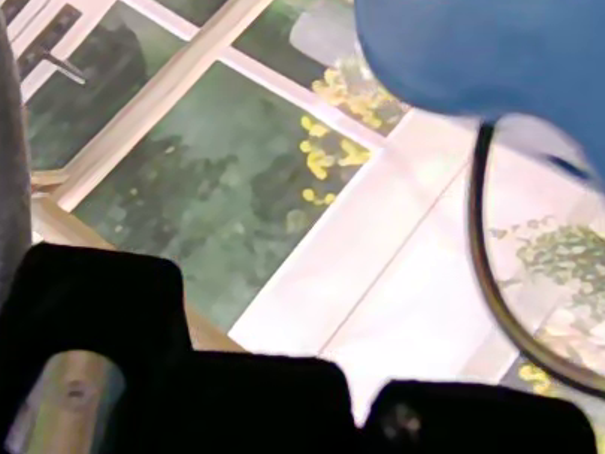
How far from the spot at (432, 30) is the spot at (451, 76)? [inches]
Somewhere around 0.2 inches.

Which is at a greater distance from the camera, the spot at (212, 303) or the spot at (438, 56)?
The spot at (212, 303), by depth.

distance camera the spot at (568, 75)
[inches]
I'd estimate 3.1 inches.

Estimate the camera's range to the spot at (286, 179). [inches]
19.6 inches.

What distance is the spot at (432, 30) from the camera at? [inches]
I'd say 3.6 inches.

Which is more close to camera, the spot at (247, 175) or the spot at (451, 76)?
the spot at (451, 76)

I'd like to know the distance between the spot at (438, 56) and the spot at (286, 179). [inches]
It's about 16.0 inches.

